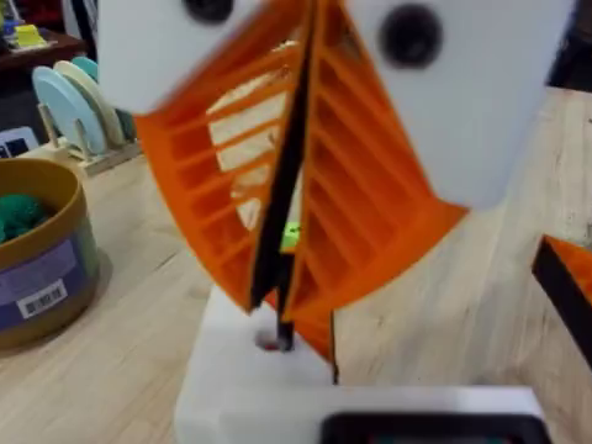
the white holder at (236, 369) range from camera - 0.130 m.
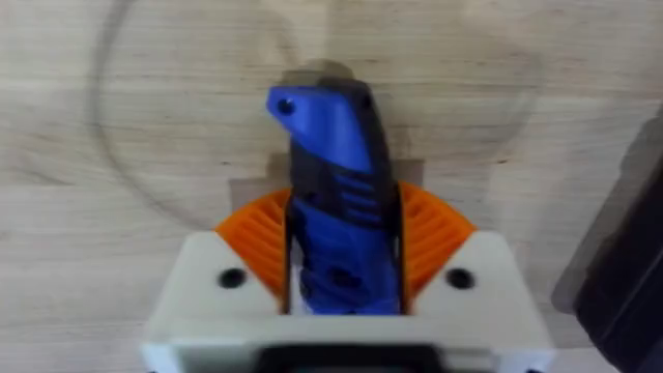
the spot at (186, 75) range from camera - 0.177 m.
